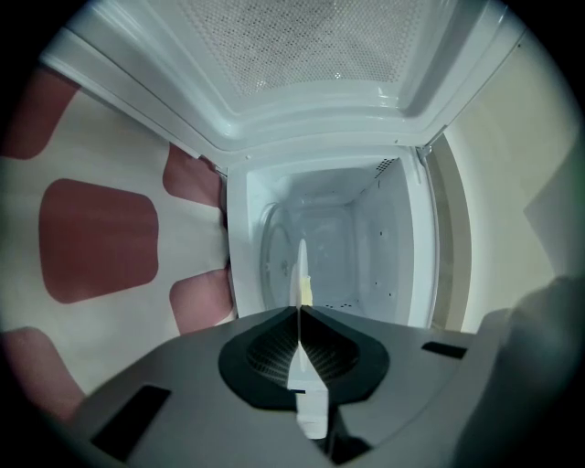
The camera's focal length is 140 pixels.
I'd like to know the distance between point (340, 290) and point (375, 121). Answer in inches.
15.3
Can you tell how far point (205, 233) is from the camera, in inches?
5.5
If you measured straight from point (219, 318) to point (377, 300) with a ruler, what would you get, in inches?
11.2
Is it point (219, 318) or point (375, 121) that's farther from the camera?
point (219, 318)
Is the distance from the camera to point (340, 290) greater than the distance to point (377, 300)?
yep
